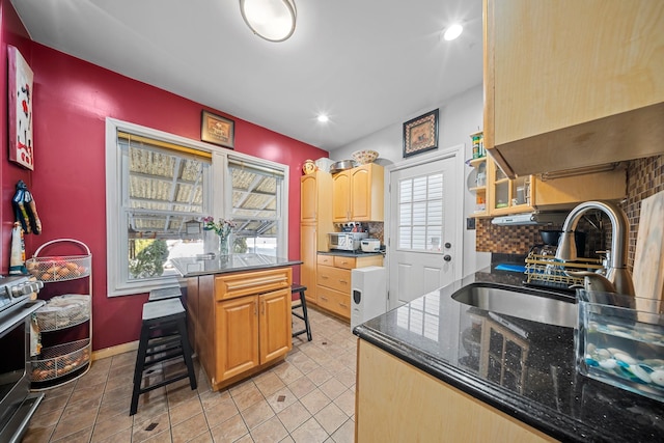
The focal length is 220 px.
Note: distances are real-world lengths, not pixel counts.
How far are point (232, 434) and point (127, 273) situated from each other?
1.81m

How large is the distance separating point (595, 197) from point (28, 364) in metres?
3.07

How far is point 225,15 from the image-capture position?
60.0 inches

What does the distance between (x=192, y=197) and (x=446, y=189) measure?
2940 mm

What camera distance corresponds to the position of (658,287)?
572 mm

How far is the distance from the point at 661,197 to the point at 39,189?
11.4 ft

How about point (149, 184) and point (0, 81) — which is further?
point (149, 184)

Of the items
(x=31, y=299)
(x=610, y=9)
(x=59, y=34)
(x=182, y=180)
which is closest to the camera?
(x=610, y=9)

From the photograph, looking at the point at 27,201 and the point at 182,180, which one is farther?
the point at 182,180

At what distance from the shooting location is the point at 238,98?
2.46 m

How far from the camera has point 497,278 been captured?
143 cm

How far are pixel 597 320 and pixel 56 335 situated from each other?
3214 millimetres

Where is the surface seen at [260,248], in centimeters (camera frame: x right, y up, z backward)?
(-105, -40, -324)

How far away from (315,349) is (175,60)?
294 cm

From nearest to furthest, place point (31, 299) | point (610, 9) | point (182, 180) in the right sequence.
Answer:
point (610, 9), point (31, 299), point (182, 180)

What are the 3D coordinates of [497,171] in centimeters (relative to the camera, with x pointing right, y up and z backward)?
(130, 39, -172)

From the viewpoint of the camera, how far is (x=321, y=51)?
72.1 inches

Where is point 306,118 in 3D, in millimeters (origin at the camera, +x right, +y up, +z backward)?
(-333, 1348, -2885)

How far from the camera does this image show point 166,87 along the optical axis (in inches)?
90.6

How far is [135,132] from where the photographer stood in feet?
7.09

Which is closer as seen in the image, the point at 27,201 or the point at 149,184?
the point at 27,201

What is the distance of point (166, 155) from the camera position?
2396 mm

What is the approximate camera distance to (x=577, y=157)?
58 cm
